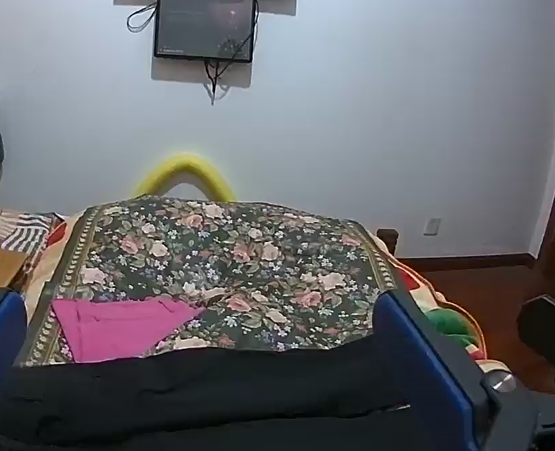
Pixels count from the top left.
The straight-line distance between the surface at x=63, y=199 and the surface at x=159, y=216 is 3.2 feet.
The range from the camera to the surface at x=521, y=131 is 6.7 feet.
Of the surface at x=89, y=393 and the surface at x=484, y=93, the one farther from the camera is the surface at x=484, y=93.
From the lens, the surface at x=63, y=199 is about 5.6 feet away.
